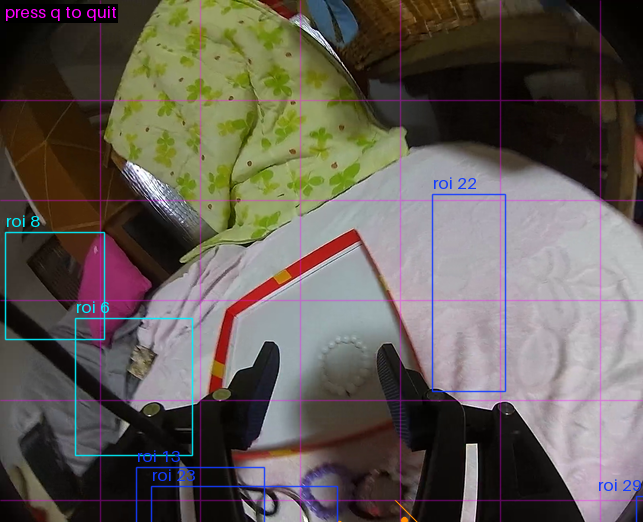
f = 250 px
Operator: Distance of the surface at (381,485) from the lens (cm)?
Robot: In camera coordinates, the surface at (381,485) has a depth of 14.5 cm.
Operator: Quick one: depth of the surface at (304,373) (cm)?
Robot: The distance from the camera to the surface at (304,373) is 26.3 cm.
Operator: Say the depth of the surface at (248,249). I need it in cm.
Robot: In camera coordinates, the surface at (248,249) has a depth of 64.2 cm.
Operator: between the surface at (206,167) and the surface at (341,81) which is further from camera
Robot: In this photo, of the surface at (206,167) and the surface at (341,81), the more distant one is the surface at (206,167).
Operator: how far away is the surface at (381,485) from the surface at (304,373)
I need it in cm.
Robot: A straight line from the surface at (304,373) to the surface at (381,485) would be 14.9 cm long.
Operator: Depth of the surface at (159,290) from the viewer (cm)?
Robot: The distance from the camera to the surface at (159,290) comes out to 73.7 cm.
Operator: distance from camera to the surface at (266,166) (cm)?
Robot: Along the camera's viewing axis, the surface at (266,166) is 72.4 cm out.
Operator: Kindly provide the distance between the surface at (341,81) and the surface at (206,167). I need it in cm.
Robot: The distance of the surface at (341,81) from the surface at (206,167) is about 54.8 cm.
